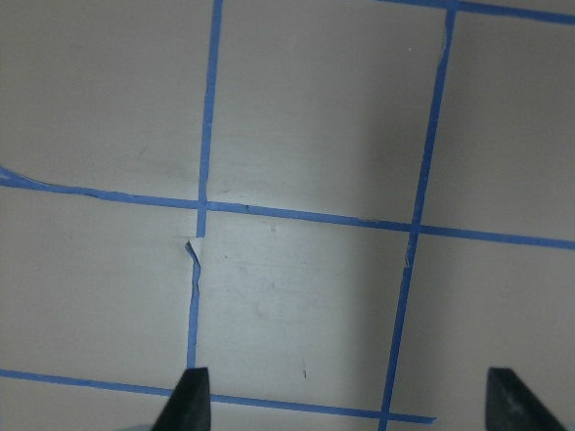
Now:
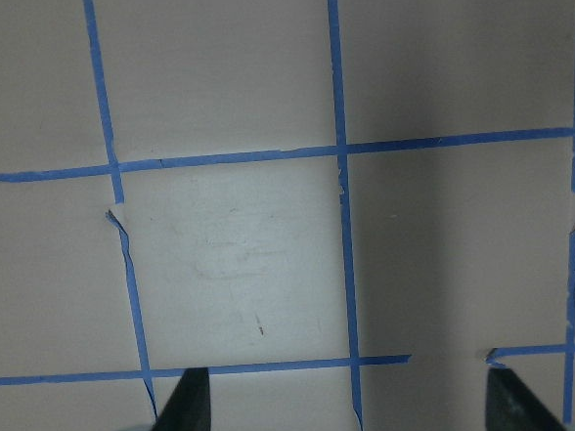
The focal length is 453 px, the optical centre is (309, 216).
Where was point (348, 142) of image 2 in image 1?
[422, 223]
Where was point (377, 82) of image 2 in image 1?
[460, 175]
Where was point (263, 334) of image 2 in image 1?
[305, 377]
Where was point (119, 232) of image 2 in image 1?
[193, 263]
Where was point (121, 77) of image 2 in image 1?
[228, 125]
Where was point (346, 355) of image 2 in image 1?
[378, 408]
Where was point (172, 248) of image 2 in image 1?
[239, 286]
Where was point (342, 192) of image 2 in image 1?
[407, 265]
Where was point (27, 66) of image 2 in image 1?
[141, 98]
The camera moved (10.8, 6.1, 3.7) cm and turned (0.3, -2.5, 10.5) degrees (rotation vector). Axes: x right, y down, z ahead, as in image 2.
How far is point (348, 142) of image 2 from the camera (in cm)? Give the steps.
Match in image 1: (422, 223)
Lens distortion: small
Without the rotation = (422, 223) rotated by (-0.3, 2.5, -10.5) degrees = (443, 203)
Shift in x = 443 - 348 = 95 px
Pixels from centre = 443 - 309 = 134 px
Depth = (focal length * move right - pixels from centre * move ahead) / shift = (453 * 10.8 - 134 * 3.7) / 95 = (4892.4 - 495.8) / 95 = 4396.6 / 95 = 46.3 cm
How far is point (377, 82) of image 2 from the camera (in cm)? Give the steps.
Match in image 1: (460, 175)
Lens distortion: small
Without the rotation = (460, 175) rotated by (-0.3, 2.5, -10.5) degrees = (472, 148)
Shift in x = 472 - 377 = 95 px
Pixels from centre = 472 - 309 = 163 px
Depth = (focal length * move right - pixels from centre * move ahead) / shift = (453 * 10.8 - 163 * 3.7) / 95 = (4892.4 - 603.1) / 95 = 4289.3 / 95 = 45.2 cm
